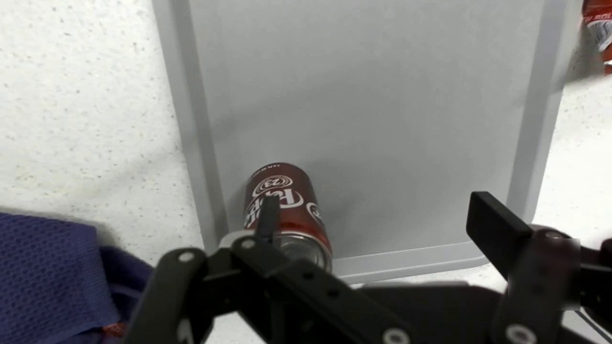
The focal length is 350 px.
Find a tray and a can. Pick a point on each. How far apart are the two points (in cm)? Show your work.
Tray: pixel (373, 96), depth ≈ 28.0 cm
Can: pixel (306, 215), depth ≈ 21.7 cm
Gap across the image ≈ 10.2 cm
Depth gap = 28.0 - 21.7 = 6.3 cm
Distance = √(gap across the image² + depth gap²) = √(10.2² + 6.3²) = 12.0 cm
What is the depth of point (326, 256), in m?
0.207
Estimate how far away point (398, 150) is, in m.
0.302
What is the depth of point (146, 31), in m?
0.243
